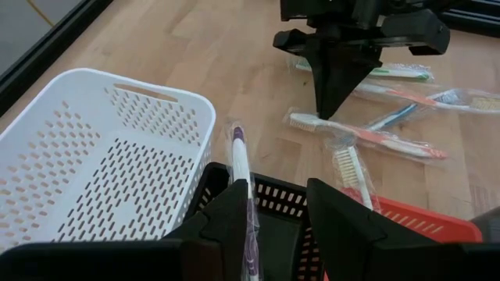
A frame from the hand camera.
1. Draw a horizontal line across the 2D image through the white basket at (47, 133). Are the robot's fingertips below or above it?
below
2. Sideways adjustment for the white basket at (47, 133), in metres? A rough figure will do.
0.19m left
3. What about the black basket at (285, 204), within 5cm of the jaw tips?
no
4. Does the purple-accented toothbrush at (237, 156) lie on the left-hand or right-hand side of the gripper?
left
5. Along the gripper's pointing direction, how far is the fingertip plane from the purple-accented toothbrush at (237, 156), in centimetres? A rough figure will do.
approx. 9cm
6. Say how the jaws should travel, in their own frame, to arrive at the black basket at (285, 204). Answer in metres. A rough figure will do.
0.02m right, 0.08m down, 0.11m forward
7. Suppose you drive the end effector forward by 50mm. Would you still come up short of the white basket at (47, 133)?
yes
